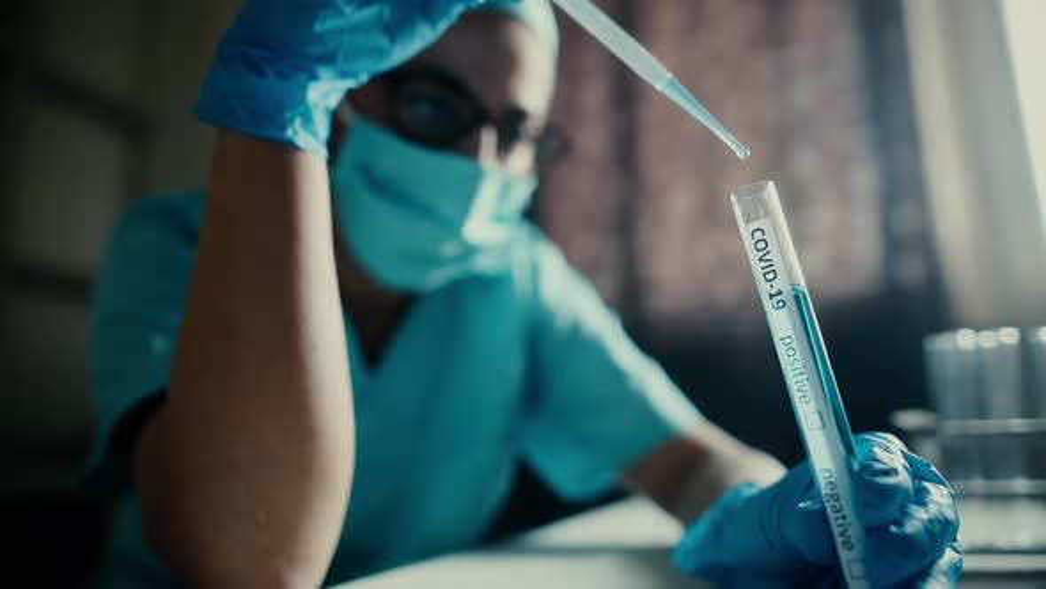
Say the depth of the eyeglasses.
(A) 1.893m
(B) 0.585m
(C) 1.052m
(D) 3.407m
B
How much distance separates the camera from point (500, 91)?
(A) 0.877m
(B) 0.601m
(C) 1.278m
B
Find the distance between the blue medical uniform sleeve near (137, 325) and the camera.
(A) 0.508m
(B) 0.328m
A
Tell me the distance between the camera and the surgical face mask.
(A) 0.589m
(B) 0.293m
(C) 1.186m
A
how far is the blue medical uniform sleeve near (137, 325) from the eyeglasses near (458, 114) in real life
(A) 0.253m
(B) 0.160m
(C) 0.101m
A
Estimate how far from the lens point (507, 267) is.
(A) 0.351m
(B) 0.700m
B
